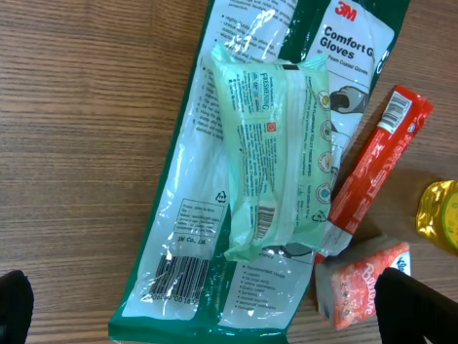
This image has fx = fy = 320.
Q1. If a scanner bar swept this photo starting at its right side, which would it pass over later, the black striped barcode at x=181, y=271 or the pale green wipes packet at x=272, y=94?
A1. the black striped barcode

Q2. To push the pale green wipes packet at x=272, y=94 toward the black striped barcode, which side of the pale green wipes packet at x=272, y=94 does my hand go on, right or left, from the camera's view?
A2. right

